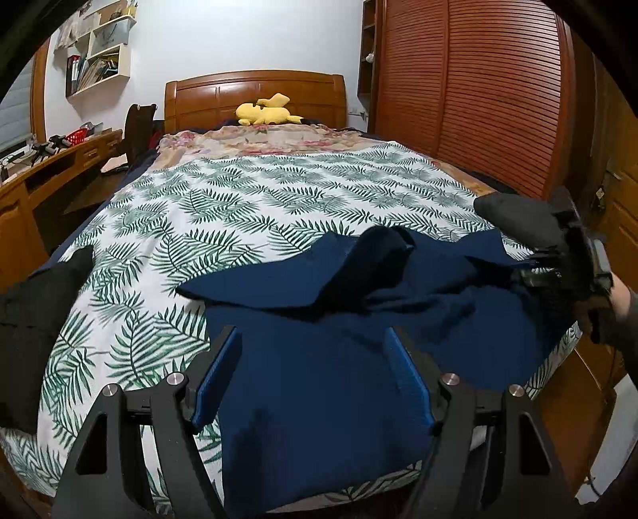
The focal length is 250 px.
Which would the camera see as farther away: the spot at pixel (136, 176) or the spot at pixel (114, 323)?
=> spot at pixel (136, 176)
How much greater is the camera distance to the spot at pixel (501, 131) than to the spot at pixel (282, 351) (cm)? Digits only.
=> 47.7
Given the spot at pixel (375, 121) and the spot at pixel (449, 93), return the one farther from the camera.
=> spot at pixel (375, 121)
For this image, determine the depth of the spot at pixel (325, 116). Answer in cm. Digits only.
=> 169.1
Estimate, in the real 3D scene, the distance from the spot at pixel (449, 93) to the spot at pixel (114, 323). Answer in cm. Digits only.
=> 145.1
